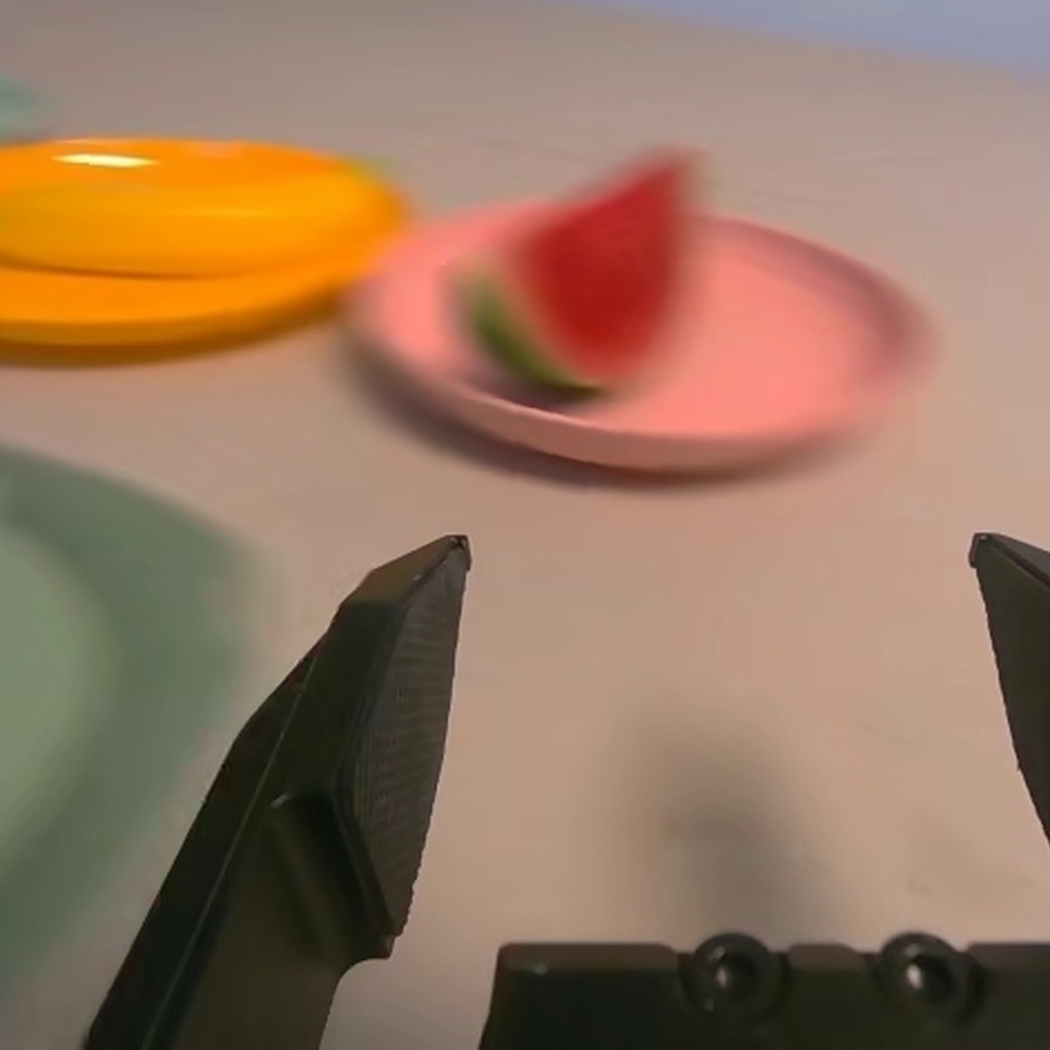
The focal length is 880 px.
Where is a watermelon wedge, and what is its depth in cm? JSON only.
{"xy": [567, 308], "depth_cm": 25.9}
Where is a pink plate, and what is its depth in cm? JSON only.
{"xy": [796, 342], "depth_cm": 33.9}
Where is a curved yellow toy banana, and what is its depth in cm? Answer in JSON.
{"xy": [108, 226], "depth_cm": 32.3}
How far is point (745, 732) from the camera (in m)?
0.201
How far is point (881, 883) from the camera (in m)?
0.175
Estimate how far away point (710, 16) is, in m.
0.751
